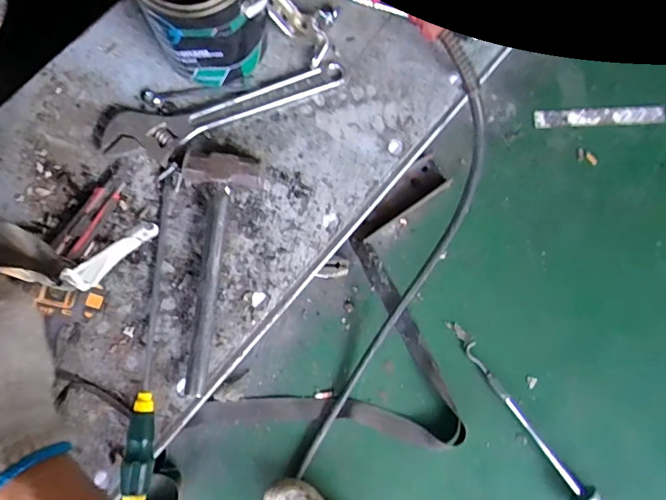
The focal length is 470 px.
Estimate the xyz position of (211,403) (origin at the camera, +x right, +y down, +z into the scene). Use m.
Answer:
(-0.286, 0.360, 1.101)

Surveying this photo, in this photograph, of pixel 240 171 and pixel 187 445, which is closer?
pixel 240 171

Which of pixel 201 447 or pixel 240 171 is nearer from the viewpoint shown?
pixel 240 171

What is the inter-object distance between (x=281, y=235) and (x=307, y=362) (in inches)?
22.88

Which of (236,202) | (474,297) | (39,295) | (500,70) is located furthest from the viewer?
(500,70)

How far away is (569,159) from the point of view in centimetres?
137.7

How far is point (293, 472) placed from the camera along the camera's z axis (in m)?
1.096

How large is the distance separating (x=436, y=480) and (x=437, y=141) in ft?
2.837

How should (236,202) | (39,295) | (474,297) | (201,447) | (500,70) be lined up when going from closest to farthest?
(39,295) → (236,202) → (201,447) → (474,297) → (500,70)

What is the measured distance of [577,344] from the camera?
1.383m

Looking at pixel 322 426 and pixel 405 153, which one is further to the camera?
pixel 322 426

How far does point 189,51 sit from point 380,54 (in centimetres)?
28.7

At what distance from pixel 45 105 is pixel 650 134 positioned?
1579mm

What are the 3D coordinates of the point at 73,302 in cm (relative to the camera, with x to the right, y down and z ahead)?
(-31.7, 6.5, 57.1)

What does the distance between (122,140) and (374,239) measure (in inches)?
28.40

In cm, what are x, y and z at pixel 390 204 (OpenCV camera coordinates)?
(15.1, -11.8, 122.9)

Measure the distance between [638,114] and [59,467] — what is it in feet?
5.578

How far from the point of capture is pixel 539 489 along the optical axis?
1.132 meters

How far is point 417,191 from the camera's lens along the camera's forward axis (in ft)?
4.087

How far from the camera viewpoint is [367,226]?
1219 mm

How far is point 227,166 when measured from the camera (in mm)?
636

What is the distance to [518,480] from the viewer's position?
1153mm

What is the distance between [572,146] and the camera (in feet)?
4.538
